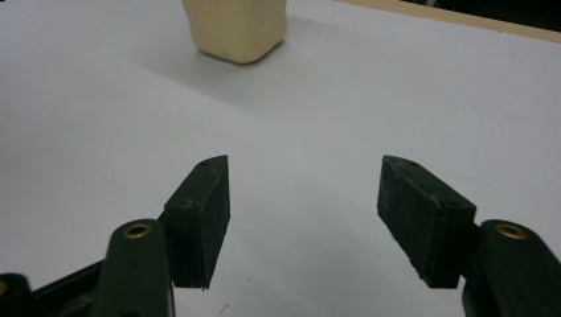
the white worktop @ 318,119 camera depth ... 23.5 centimeters
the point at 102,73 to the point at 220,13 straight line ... 14.1 centimeters
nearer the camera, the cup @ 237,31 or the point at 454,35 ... the cup @ 237,31
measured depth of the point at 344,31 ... 33.0 centimeters
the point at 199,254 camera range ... 7.1 centimeters
